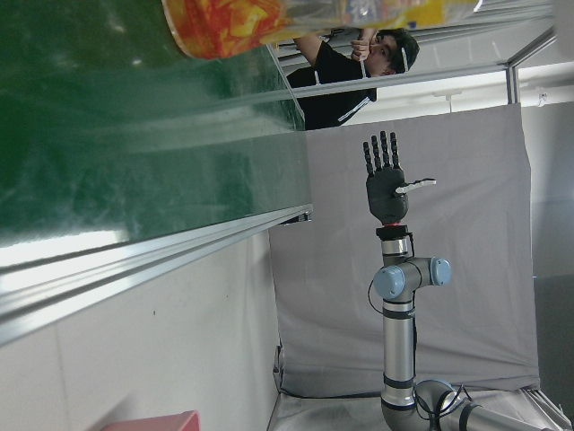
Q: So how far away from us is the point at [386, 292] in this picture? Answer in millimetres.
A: 1015mm
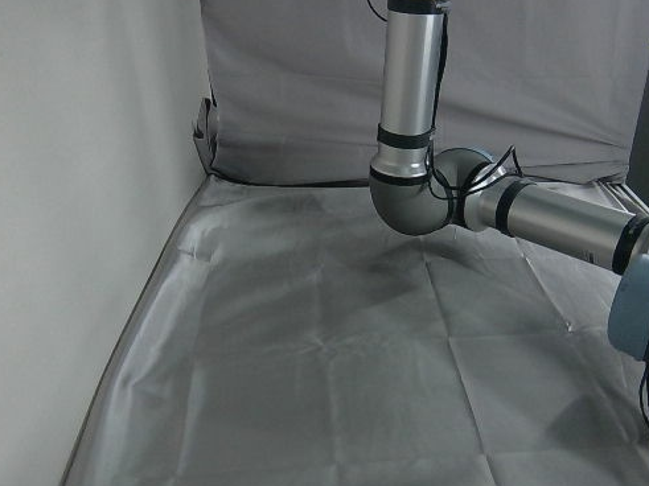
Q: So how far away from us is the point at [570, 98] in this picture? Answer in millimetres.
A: 1293mm
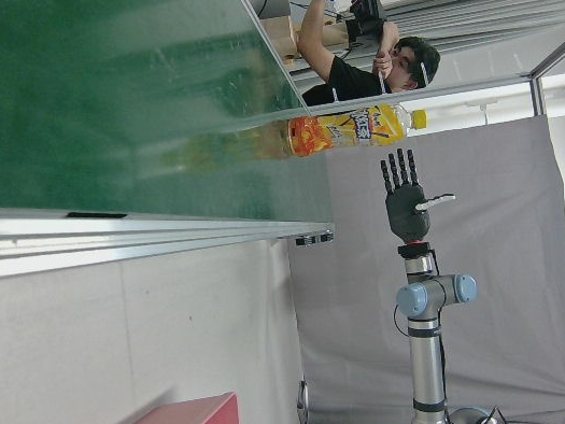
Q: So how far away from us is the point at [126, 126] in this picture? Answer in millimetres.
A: 240mm
